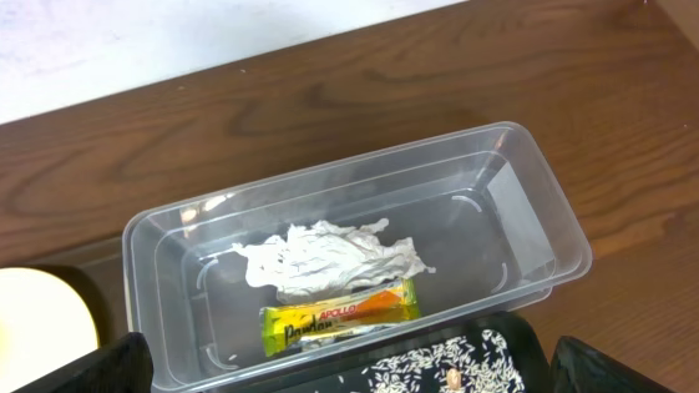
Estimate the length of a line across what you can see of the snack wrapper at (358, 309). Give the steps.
Real size ≈ 13.6 cm
Edges: (262, 333), (416, 296)
Apparent size = sqrt((416 - 262)^2 + (333 - 296)^2) = 158 px
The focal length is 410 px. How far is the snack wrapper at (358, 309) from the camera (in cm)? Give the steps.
Distance = focal length * real size / apparent size = 410 * 13.6 / 158 = 35.3 cm
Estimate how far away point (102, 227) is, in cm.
40.2
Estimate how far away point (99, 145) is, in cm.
43.8
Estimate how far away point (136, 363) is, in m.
0.089
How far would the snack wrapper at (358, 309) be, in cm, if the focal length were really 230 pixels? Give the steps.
Distance = focal length * real size / apparent size = 230 * 13.6 / 158 = 19.8 cm
